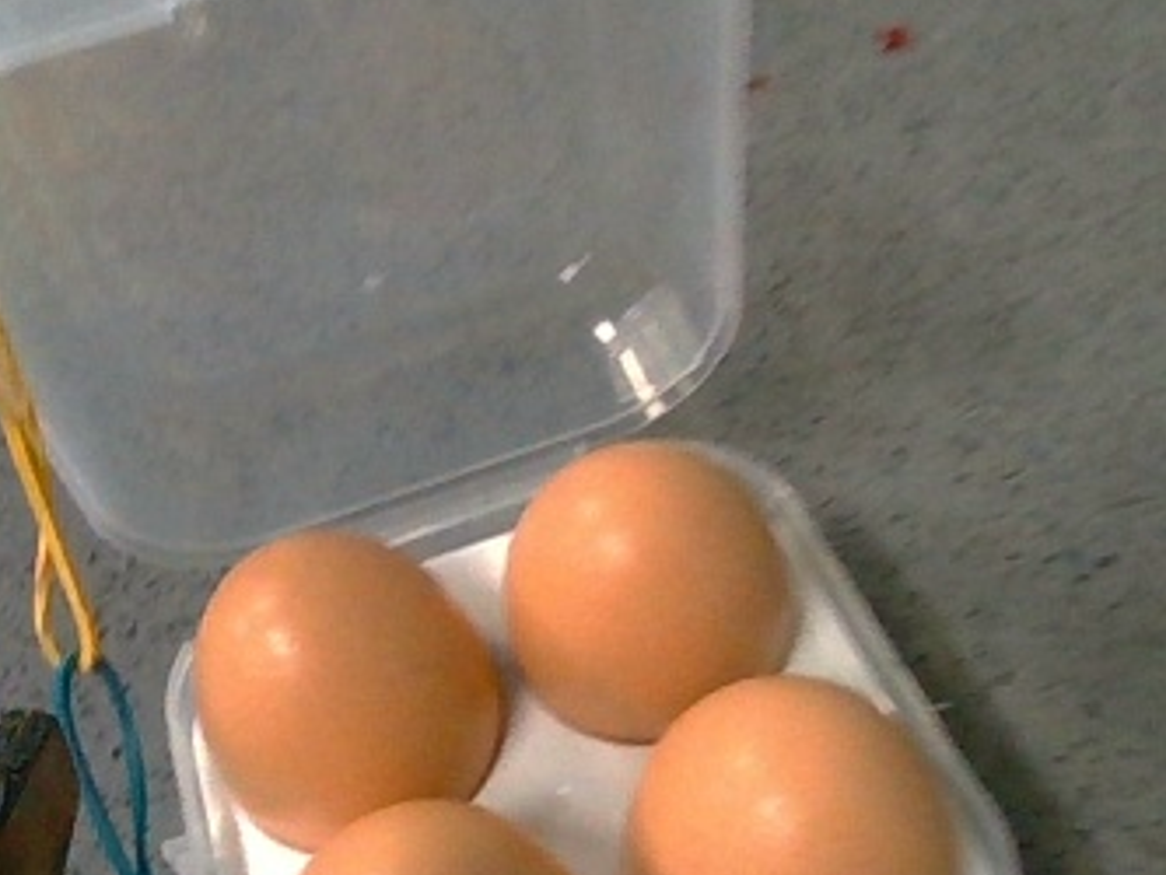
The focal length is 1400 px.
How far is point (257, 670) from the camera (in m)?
0.180
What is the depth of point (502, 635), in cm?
20.5
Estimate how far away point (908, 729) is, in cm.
17.1
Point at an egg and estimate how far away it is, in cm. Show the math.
Position in the image: (793, 838)
Edges: (625, 862), (961, 862)
Size in the image = 961 - 625 = 336 px
Physical size ≈ 3.9 cm
Distance from the camera = focal length × physical size / size in the image = 1400 × 3.9 / 336 = 16.2 cm
